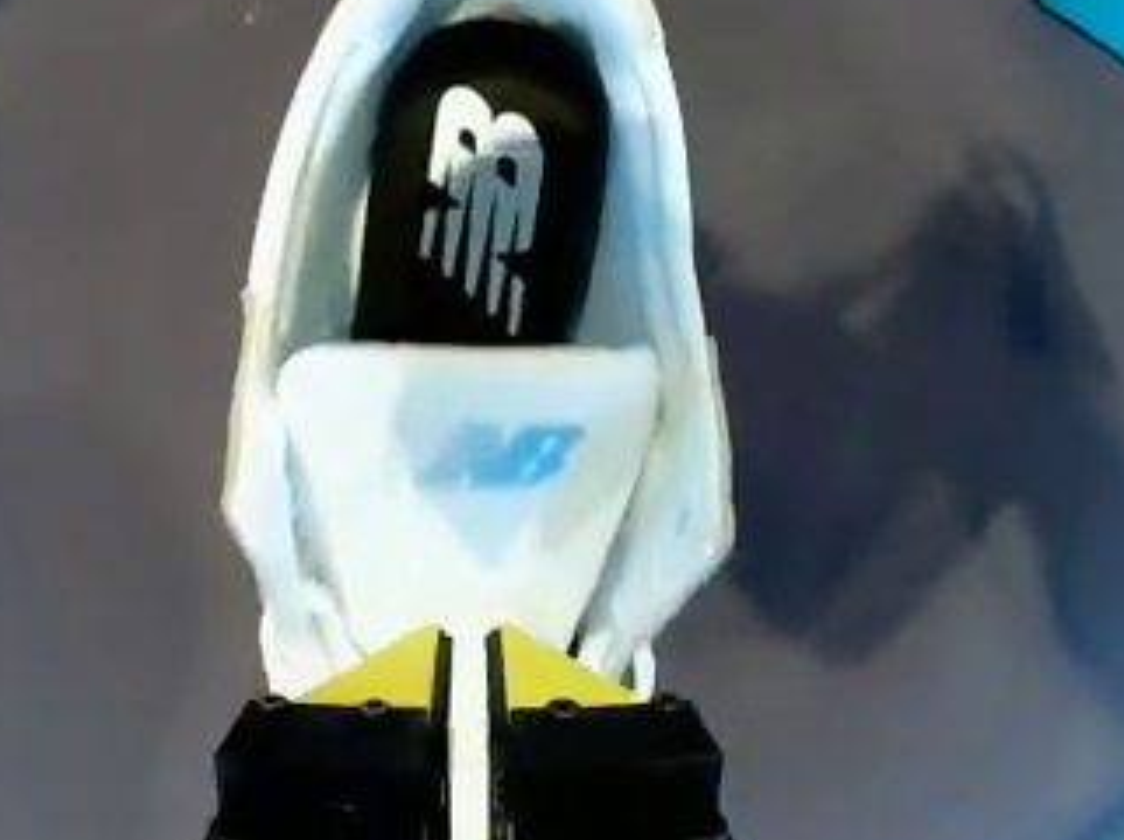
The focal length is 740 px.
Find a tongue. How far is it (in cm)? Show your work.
Position in the image: (467, 474)
Opposite edges: (302, 498), (625, 498)
Size in pixels = 625 - 302 = 323 px
Real size ≈ 5.5 cm
Depth = focal length * real size / size in pixels = 740 * 5.5 / 323 = 12.6 cm
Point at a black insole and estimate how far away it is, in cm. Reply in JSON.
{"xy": [488, 162], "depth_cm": 17.9}
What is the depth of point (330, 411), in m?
0.117
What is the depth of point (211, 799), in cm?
25.2
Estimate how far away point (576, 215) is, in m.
0.178
